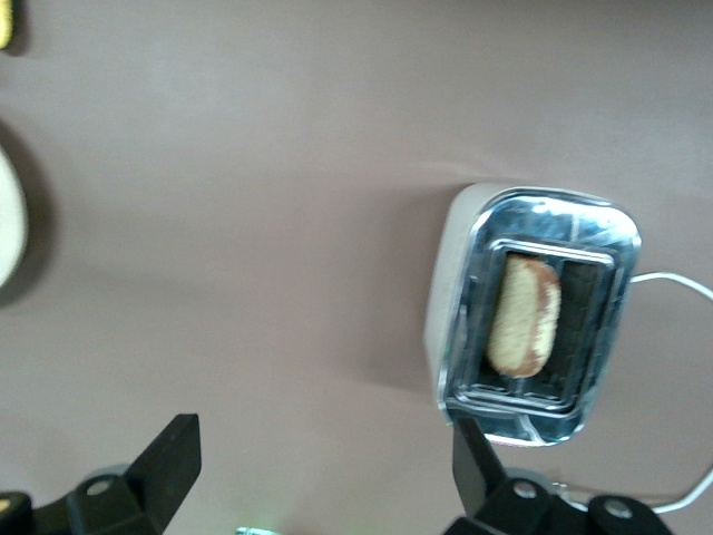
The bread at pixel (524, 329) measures 5.3 cm across.
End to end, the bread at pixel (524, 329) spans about 10.8 cm.
